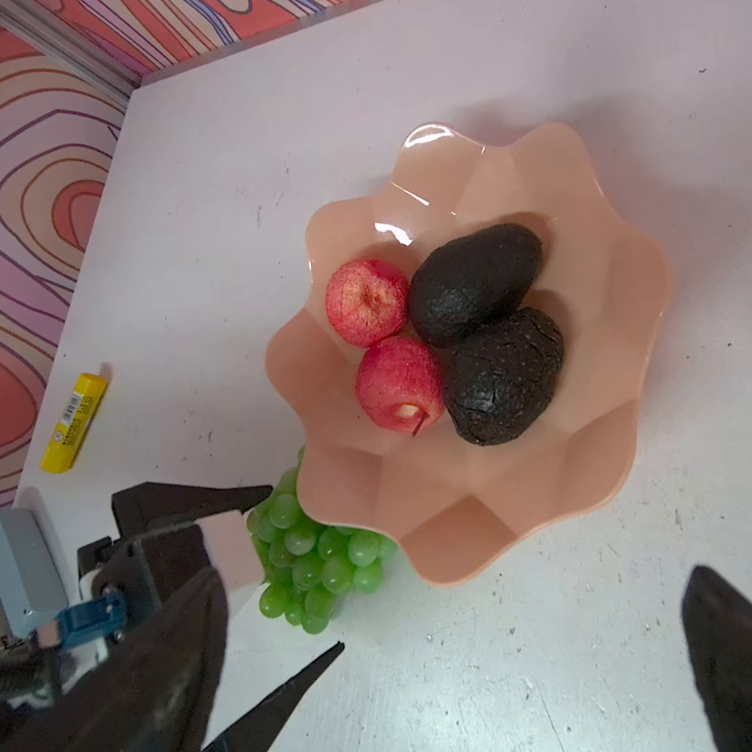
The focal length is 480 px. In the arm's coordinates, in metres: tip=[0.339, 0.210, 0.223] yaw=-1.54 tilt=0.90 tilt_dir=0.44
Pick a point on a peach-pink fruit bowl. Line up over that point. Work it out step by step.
Peach-pink fruit bowl: pixel (531, 487)
Going straight down, the gripper lands at: (610, 531)
Gap right in the picture ≈ -0.035 m
Gap up in the picture ≈ 0.023 m
Picture right, in the arm's axes = (cos(yaw), sin(yaw)) = (cos(-1.54), sin(-1.54)) = (0.031, -1.000)
Picture up, in the arm's axes = (-sin(yaw), cos(yaw)) = (1.000, 0.031)
Move = gap right * picture right + gap up * picture up = -0.035 * (0.031, -1.000) + 0.023 * (1.000, 0.031) = (0.022, 0.036) m
New position = tip + move = (0.339, 0.210) + (0.022, 0.036) = (0.361, 0.246) m
Distance to move = sqrt(0.022^2 + 0.036^2) = 0.042 m
Lined up before the move (within 0.02 m)? 0.042 >= 0.02, so no
